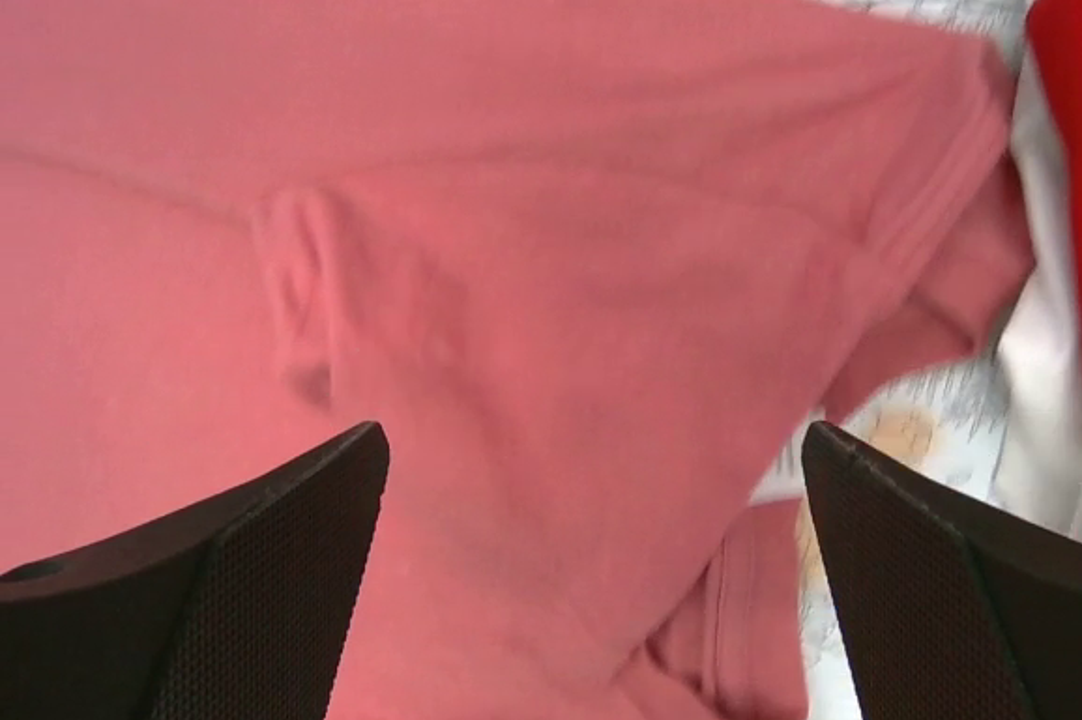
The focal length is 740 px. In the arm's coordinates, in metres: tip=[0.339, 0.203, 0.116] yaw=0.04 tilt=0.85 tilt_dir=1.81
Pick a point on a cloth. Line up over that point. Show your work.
Cloth: at (588, 244)
Going straight down, the gripper lands at: (665, 388)
Error right in the picture ≈ -0.026 m
Error up in the picture ≈ 0.049 m
Picture right, in the arm's axes = (cos(yaw), sin(yaw)) = (cos(0.04), sin(0.04)) = (0.999, 0.040)
Picture up, in the arm's axes = (-sin(yaw), cos(yaw)) = (-0.040, 0.999)
Move = error right × picture right + error up × picture up = -0.026 × (0.999, 0.040) + 0.049 × (-0.040, 0.999) = (-0.028, 0.048) m
New position = tip + move = (0.339, 0.203) + (-0.028, 0.048) = (0.311, 0.251) m
Length of the move = √((-0.028)² + 0.048²) = 0.056 m
Lined up before the move (within 0.02 m)? 0.056 ≥ 0.02, so no
